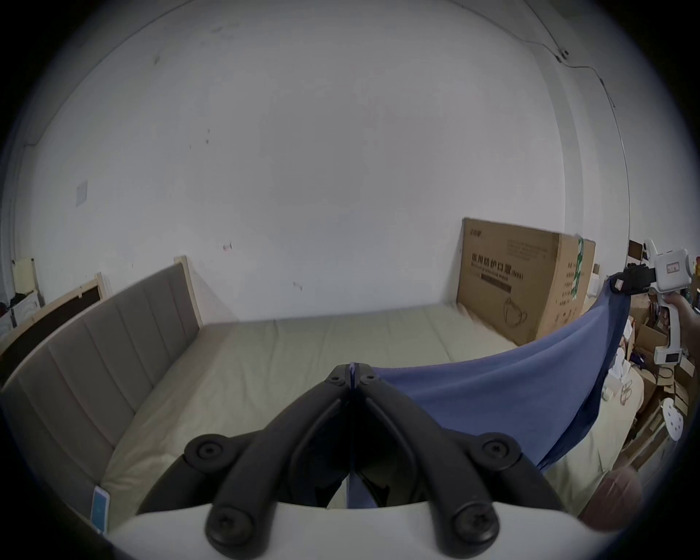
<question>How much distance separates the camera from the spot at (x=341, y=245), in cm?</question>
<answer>98.4 cm from the camera.</answer>
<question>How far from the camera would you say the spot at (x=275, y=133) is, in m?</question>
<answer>0.765 m from the camera.</answer>
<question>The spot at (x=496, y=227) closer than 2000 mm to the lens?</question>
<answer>yes</answer>
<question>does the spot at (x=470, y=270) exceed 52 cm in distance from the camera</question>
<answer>yes</answer>
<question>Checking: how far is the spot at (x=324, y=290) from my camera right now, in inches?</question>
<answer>It's roughly 40.7 in from the lens.</answer>
